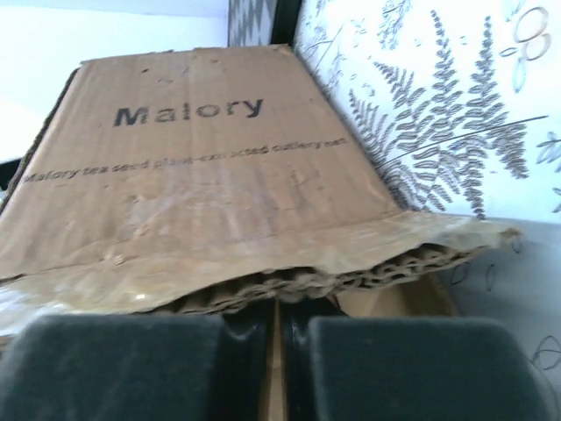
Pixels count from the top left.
8cm: is the surface at 219,172 farther than that from the camera? Format: JSON Answer: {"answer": true}
depth from camera for the surface at 436,146
Measure in centimeters. Format: JSON Answer: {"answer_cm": 12.7}
closer one? the surface at 81,82 / the surface at 337,203
Format: JSON Answer: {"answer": "surface at 337,203"}
Please compare the surface at 486,212 and the surface at 337,74 and say which is nearer to the camera. Format: JSON Answer: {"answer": "surface at 486,212"}
What's the as-the-crow-flies distance from the surface at 219,172 to the surface at 337,203? Measure in centimeters. Format: JSON Answer: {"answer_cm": 5.6}
